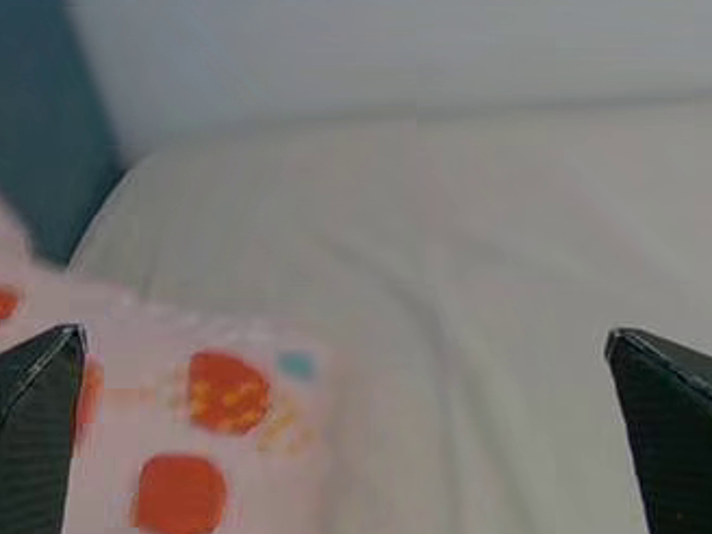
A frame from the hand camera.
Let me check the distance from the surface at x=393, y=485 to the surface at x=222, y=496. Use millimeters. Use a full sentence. The surface at x=393, y=485 and the surface at x=222, y=496 are 174 millimeters apart.
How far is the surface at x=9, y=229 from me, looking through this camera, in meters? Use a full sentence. Looking through the camera, the surface at x=9, y=229 is about 0.641 meters away.
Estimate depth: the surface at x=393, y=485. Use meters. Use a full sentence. From where the picture was taken, the surface at x=393, y=485 is about 0.586 meters away.
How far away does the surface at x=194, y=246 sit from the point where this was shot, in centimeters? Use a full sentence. From where the picture was taken, the surface at x=194, y=246 is about 84.2 centimeters away.
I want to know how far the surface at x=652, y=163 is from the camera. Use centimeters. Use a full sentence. In this image, the depth of the surface at x=652, y=163 is roughly 83.1 centimeters.
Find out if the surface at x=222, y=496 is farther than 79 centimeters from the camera no
